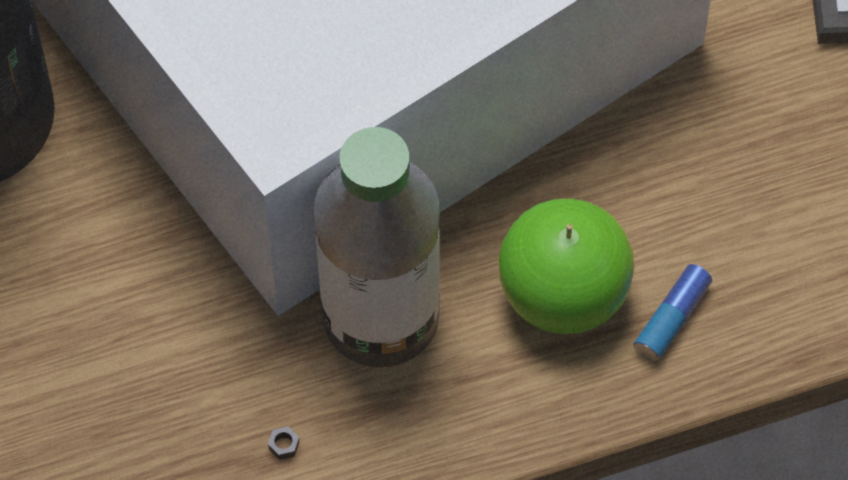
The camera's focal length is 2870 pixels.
- the bottle at pixel column 378, row 251 distance from lens: 1.26 meters
- depth of the battery at pixel column 673, row 312: 1.36 meters
- measured distance the battery at pixel column 673, row 312 to the bottle at pixel column 378, row 251: 0.17 meters
- distance camera to pixel column 604, row 307: 1.33 meters
- the nut at pixel column 283, row 434 camera depth: 1.34 meters
- distance pixel column 402, row 127 to the nut at pixel column 283, row 434: 0.16 meters
